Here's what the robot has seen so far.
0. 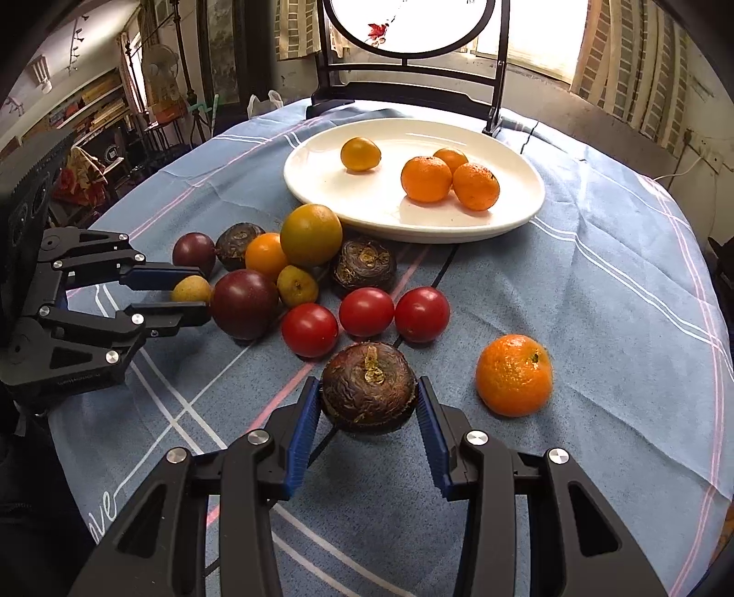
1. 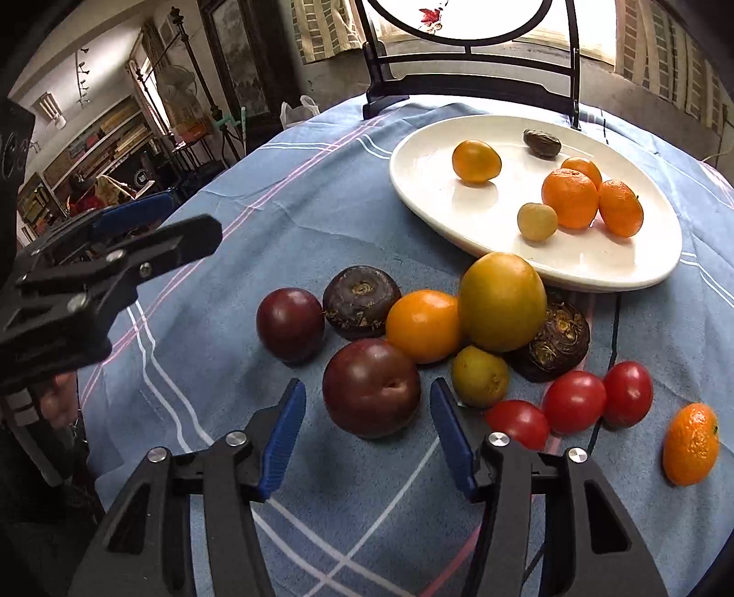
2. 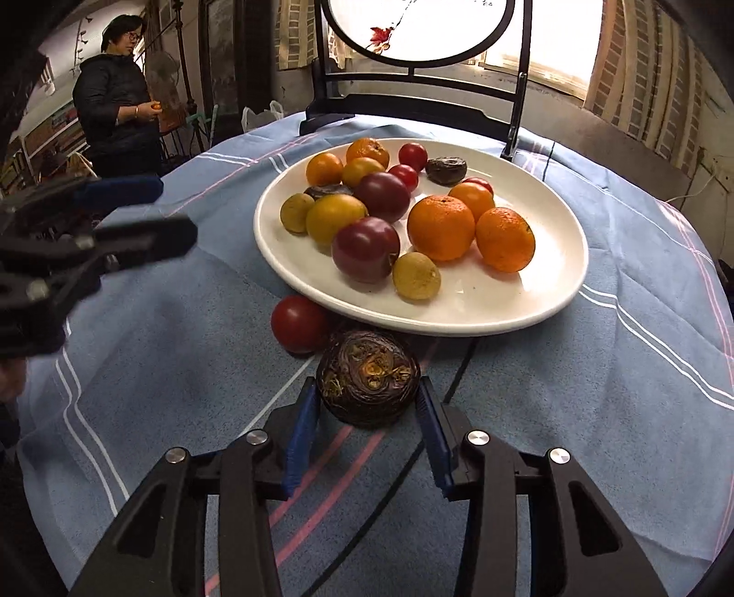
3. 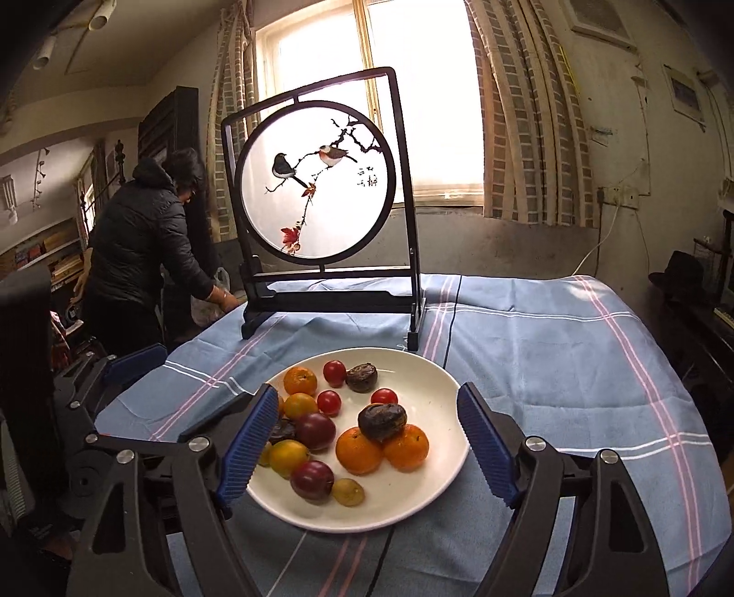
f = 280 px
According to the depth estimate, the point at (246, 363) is 445 millimeters from the camera.
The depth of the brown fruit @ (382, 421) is 233 millimeters.
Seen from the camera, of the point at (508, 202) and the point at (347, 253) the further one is the point at (508, 202).
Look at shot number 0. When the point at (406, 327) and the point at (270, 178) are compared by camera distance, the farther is the point at (270, 178).
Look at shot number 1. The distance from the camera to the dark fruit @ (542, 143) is 205 millimeters.
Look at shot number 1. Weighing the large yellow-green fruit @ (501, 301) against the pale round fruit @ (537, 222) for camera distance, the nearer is the large yellow-green fruit.
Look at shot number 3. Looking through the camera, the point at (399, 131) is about 361 millimeters away.
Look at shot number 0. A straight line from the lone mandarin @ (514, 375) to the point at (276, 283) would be 142 millimeters long.
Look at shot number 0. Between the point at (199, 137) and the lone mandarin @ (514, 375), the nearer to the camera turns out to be the lone mandarin @ (514, 375).
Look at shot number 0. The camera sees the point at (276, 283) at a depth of 167 millimeters.
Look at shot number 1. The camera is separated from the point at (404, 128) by 316 millimeters.
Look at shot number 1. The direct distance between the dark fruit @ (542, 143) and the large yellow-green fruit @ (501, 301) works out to 236 millimeters.
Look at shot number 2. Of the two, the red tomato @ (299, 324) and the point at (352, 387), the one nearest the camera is the point at (352, 387).
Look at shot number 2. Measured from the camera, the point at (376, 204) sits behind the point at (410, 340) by 34 millimeters.
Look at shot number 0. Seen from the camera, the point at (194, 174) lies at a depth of 329 millimeters.
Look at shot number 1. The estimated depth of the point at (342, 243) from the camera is 201 millimeters.
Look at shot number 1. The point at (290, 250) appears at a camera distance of 211 millimeters.
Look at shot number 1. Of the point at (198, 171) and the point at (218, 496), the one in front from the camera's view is the point at (218, 496).
